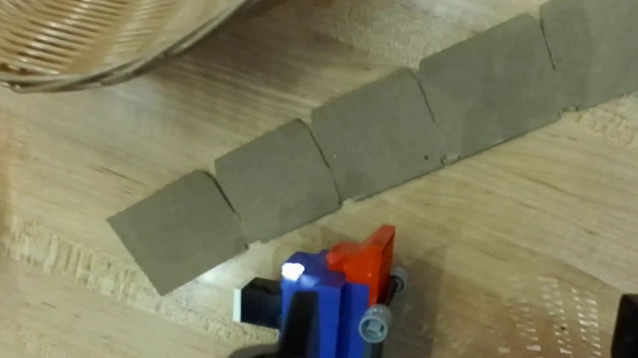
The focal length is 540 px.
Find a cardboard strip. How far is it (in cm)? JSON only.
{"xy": [274, 174], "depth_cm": 24.6}
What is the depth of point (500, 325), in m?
0.256
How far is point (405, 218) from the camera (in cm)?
24.6
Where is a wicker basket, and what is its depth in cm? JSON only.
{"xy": [34, 38], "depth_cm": 20.8}
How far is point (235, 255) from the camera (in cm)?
26.1
